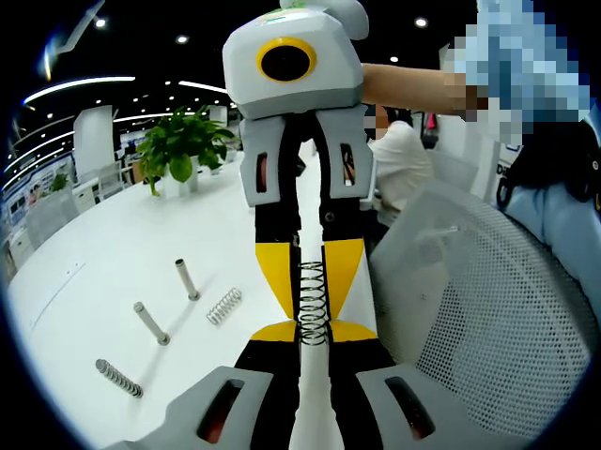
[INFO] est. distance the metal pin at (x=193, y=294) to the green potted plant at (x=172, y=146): 46.7 centimetres.
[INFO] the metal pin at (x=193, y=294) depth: 21.6 centimetres.
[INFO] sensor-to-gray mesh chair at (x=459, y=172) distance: 85.6 centimetres.
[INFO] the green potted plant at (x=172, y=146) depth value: 44.5 centimetres.
